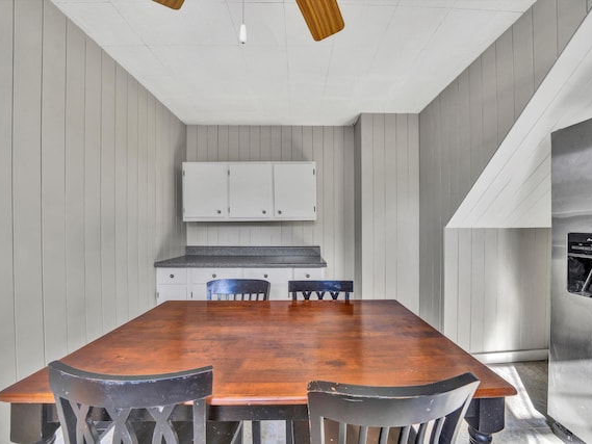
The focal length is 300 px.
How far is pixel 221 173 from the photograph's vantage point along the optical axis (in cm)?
342

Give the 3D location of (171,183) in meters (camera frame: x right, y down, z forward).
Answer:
(-1.38, -0.43, 3.40)

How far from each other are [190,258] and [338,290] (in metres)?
2.14

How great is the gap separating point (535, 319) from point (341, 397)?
3092mm

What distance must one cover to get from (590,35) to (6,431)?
3.40 m

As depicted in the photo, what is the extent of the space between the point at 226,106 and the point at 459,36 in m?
2.13

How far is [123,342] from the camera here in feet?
4.16

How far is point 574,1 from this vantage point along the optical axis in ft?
4.66

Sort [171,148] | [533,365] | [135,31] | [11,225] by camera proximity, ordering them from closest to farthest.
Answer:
1. [11,225]
2. [135,31]
3. [533,365]
4. [171,148]

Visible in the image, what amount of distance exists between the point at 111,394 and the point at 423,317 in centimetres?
311

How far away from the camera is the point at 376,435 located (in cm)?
112

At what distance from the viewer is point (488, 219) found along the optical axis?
8.66ft

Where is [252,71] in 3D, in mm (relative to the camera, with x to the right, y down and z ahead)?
(-340, -1186, 2391)

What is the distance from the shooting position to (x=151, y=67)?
2.37 m

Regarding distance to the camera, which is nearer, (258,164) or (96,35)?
(96,35)

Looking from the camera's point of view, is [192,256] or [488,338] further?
[192,256]

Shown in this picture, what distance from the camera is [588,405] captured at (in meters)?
1.53

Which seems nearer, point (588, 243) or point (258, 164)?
point (588, 243)

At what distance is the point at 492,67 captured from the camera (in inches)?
80.2

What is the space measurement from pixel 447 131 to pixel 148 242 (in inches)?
115

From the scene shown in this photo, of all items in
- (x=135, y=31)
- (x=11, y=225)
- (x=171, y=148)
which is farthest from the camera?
(x=171, y=148)

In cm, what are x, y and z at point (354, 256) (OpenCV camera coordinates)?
(71, 42, 367)

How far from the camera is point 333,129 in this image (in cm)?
374
